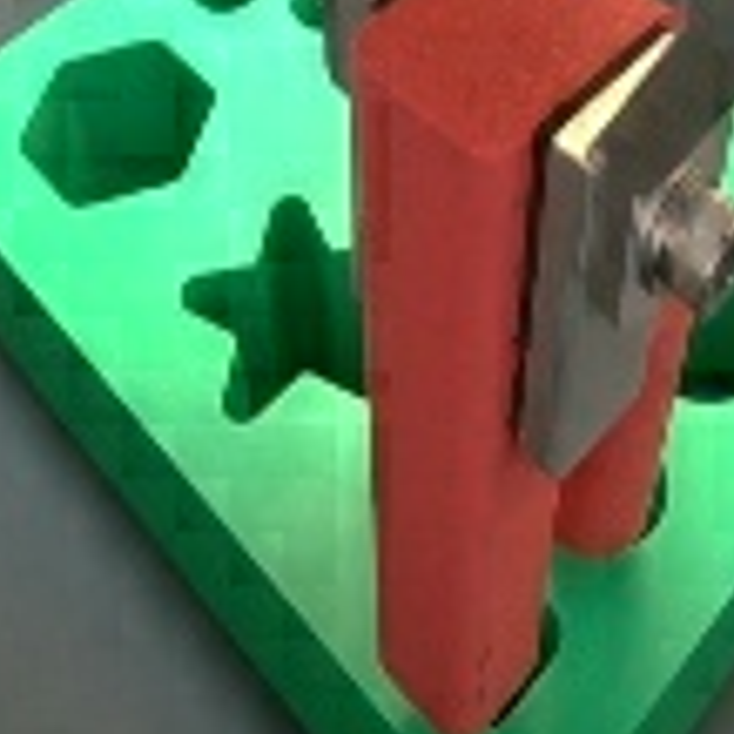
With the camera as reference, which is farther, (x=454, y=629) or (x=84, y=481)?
(x=84, y=481)

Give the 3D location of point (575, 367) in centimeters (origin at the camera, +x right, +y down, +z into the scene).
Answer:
(2.6, 0.0, 12.9)

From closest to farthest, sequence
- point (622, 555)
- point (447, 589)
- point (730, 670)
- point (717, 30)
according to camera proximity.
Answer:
point (717, 30), point (447, 589), point (622, 555), point (730, 670)

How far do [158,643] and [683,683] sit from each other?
13.2 centimetres

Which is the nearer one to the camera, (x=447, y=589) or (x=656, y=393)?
(x=447, y=589)

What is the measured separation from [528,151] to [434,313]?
0.070ft

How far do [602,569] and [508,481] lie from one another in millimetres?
77

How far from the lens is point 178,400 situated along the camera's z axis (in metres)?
0.248

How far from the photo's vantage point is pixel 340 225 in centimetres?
27.5

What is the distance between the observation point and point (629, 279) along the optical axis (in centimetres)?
11.2

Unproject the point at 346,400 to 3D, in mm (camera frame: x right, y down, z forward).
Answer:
(-4, 6, 245)

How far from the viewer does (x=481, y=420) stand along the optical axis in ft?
0.449

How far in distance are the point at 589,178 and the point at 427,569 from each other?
0.218 ft

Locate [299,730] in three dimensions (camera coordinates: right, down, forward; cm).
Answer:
(-1.6, 6.7, 25.5)

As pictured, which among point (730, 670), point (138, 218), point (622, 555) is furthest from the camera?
point (138, 218)

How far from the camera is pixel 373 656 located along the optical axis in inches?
8.28

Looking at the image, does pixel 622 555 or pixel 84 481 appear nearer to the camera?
pixel 622 555

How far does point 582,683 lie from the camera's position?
205 millimetres

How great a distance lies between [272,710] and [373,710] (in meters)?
0.059

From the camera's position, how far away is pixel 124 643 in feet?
0.887

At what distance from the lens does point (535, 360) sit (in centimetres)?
13.0

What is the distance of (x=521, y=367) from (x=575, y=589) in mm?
91

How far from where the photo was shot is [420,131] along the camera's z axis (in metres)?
0.119
